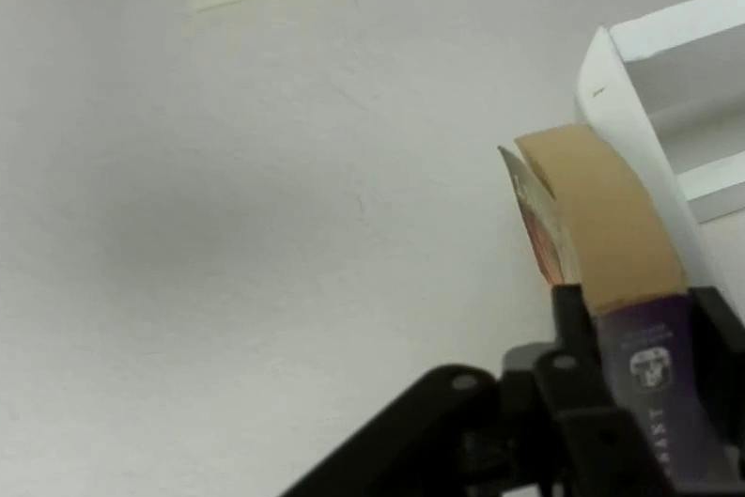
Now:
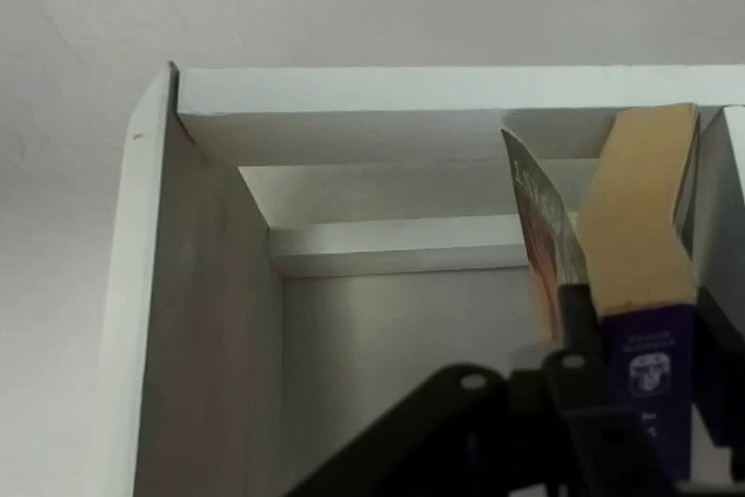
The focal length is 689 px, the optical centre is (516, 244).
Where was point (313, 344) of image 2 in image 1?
hidden
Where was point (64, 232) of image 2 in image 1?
[416, 264]
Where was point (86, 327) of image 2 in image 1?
[463, 339]
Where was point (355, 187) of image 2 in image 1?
hidden
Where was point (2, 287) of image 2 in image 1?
[383, 323]
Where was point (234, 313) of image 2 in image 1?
hidden
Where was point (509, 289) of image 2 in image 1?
out of view
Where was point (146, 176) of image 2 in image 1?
[627, 117]
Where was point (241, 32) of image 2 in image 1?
[496, 53]
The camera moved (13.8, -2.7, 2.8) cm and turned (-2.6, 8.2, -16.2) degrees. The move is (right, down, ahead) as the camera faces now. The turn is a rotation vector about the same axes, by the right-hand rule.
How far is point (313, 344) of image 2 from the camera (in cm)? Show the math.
Same point in image 1: hidden, so can't triangulate
Depth ≈ 40.3 cm
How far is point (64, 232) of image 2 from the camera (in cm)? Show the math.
Same point in image 1: (416, 264)
Lens distortion: small
Without the rotation = (416, 264) rotated by (2.6, -8.2, 16.2) degrees = (316, 189)
Shift in x = 316 - 64 = 252 px
Pixels from centre = 316 - 516 = -200 px
Depth = (focal length × move right - pixels from centre × move ahead) / shift = (689 × 13.8 - (-200) × 2.8) / 252 = (9508.2 - (-560)) / 252 = 10068.2 / 252 = 40.0 cm
